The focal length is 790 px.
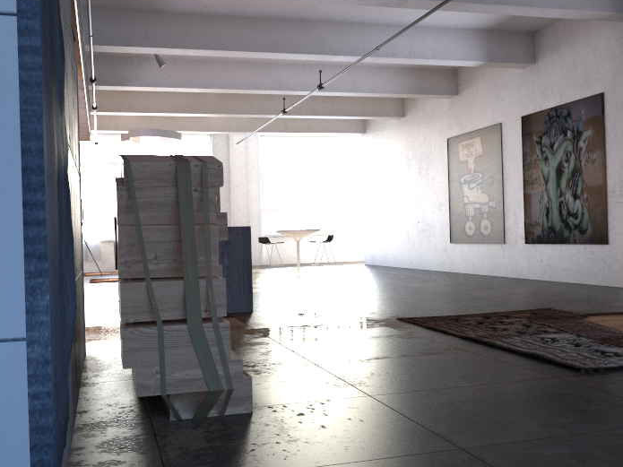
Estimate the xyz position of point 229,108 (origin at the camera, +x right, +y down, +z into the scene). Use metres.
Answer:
(-1.76, -2.68, 17.12)

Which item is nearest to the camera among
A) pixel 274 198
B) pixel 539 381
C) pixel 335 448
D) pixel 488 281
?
pixel 335 448

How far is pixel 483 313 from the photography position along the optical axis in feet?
25.7

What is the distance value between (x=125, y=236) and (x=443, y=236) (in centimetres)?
1296

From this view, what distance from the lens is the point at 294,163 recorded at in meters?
23.5

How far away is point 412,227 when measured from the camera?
17.8 metres

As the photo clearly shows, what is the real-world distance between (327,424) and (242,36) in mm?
8681

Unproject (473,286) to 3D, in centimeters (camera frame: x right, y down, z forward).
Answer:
(241, 79, 1167)

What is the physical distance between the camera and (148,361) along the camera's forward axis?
3.50m

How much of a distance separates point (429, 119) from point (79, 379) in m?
13.1

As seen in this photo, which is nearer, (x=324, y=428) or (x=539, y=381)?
(x=324, y=428)

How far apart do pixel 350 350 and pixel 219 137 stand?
17597 mm

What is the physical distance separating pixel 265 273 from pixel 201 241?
550 inches

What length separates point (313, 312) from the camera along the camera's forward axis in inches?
340

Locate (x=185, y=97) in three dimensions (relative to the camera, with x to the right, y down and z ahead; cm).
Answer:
(-265, -287, 1690)

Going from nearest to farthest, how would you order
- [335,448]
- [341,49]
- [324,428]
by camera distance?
[335,448] < [324,428] < [341,49]

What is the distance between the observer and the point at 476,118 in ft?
47.9

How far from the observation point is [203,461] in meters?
3.04

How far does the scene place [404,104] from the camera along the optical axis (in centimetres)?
1809

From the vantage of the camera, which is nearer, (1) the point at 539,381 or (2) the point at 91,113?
(1) the point at 539,381

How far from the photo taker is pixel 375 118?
18.2 meters

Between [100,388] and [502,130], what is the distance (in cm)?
1042
